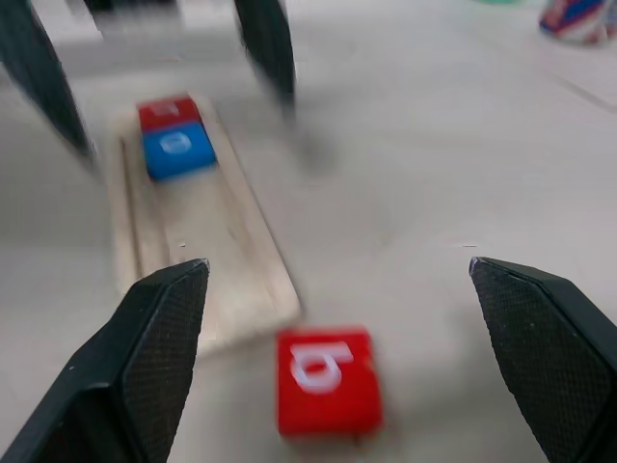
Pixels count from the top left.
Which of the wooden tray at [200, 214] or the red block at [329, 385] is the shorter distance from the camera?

It's the red block.

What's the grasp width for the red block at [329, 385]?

Something like 2.9 centimetres.

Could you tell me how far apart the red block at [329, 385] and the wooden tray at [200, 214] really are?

That's roughly 9.6 centimetres.

